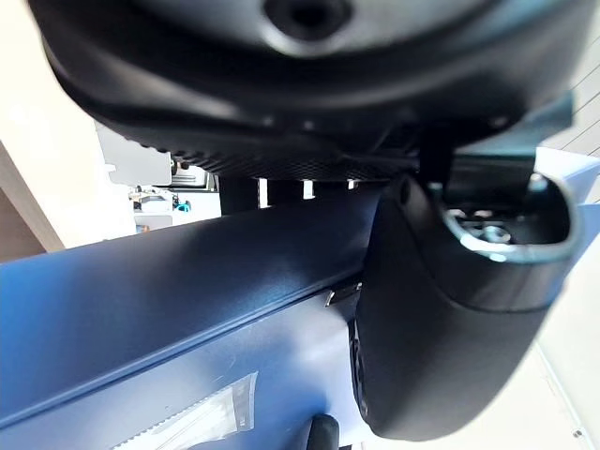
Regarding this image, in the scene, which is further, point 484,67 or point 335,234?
point 335,234

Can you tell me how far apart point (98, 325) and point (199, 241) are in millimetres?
30

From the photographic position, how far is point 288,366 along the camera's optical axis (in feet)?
0.280

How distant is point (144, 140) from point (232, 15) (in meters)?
0.029

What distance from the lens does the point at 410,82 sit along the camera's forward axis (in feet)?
0.143

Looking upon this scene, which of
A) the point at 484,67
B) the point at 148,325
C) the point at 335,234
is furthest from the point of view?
the point at 335,234

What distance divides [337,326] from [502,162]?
6.0cm

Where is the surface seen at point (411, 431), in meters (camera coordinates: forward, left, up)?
(0.066, -0.023, -0.045)

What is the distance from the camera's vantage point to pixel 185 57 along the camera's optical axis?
0.043m

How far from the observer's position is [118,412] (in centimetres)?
6.3

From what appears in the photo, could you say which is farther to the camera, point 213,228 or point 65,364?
point 213,228

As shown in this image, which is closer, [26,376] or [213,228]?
[26,376]

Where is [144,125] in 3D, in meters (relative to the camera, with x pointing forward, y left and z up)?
(0.052, 0.031, 0.021)

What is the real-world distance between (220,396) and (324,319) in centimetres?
3.6

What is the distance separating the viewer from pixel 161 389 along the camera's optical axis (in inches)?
2.56

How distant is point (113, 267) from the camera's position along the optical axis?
0.073 m

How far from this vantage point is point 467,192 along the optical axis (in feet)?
0.169

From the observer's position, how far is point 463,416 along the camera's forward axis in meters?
0.061

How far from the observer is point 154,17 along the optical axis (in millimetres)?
41

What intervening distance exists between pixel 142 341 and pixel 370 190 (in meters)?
0.078

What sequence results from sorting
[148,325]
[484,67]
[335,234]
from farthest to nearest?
[335,234], [148,325], [484,67]

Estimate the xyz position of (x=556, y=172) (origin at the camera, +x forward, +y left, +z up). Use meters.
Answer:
(0.124, -0.109, 0.030)
